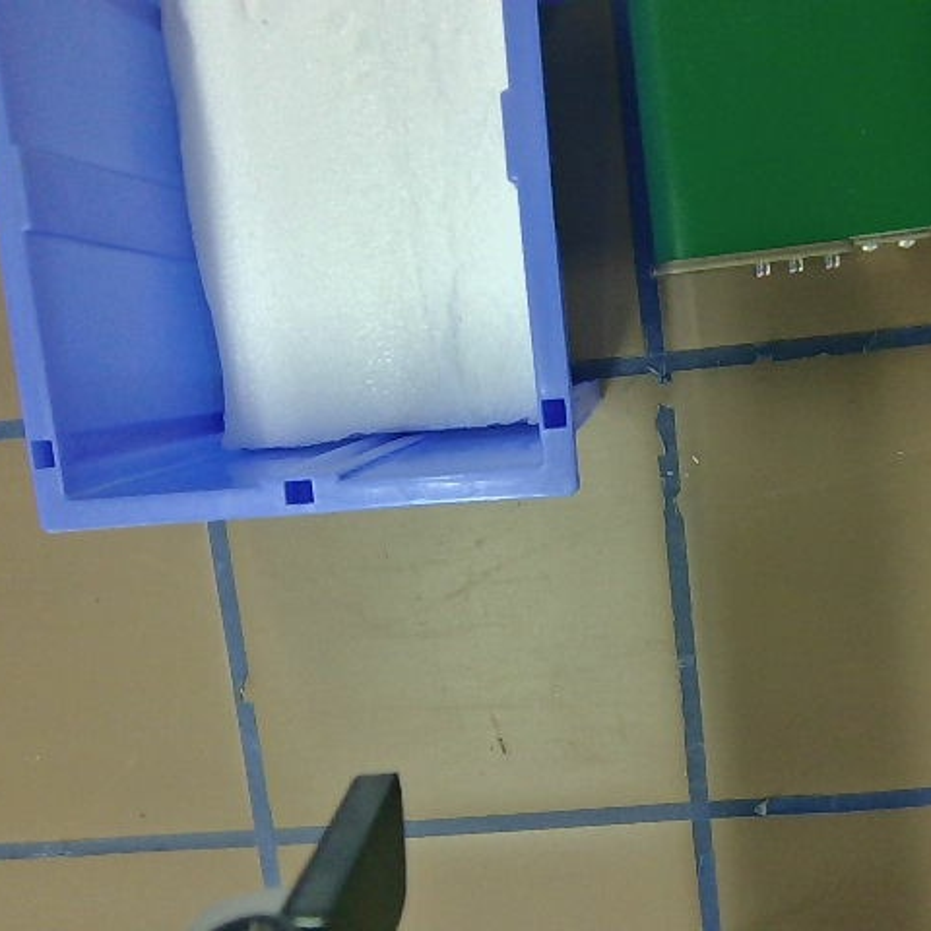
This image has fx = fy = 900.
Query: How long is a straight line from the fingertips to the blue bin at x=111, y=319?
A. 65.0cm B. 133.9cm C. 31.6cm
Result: C
